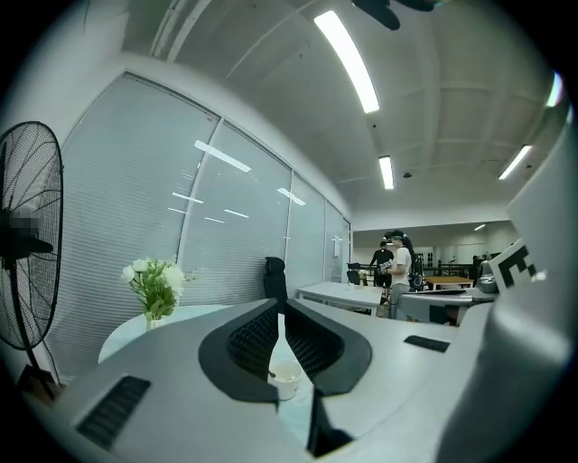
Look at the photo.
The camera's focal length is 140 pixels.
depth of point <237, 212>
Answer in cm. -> 115.0
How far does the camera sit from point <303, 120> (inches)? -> 82.2
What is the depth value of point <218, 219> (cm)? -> 101.4
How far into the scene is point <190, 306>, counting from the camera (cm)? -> 75.4
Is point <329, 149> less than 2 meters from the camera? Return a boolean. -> false
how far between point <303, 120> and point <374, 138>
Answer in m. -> 1.657
